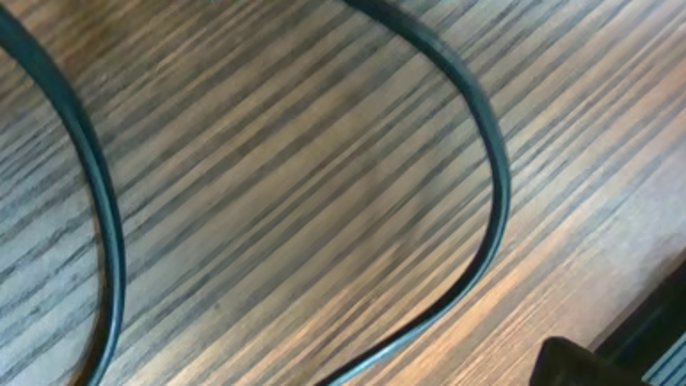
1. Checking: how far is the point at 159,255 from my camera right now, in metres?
0.105 m
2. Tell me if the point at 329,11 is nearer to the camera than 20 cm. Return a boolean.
True
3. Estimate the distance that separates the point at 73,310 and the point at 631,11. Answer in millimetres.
154 mm
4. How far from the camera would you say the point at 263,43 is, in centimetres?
9.7 cm
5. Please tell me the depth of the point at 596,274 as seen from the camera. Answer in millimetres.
231 mm
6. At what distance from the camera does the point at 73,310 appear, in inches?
3.9 in
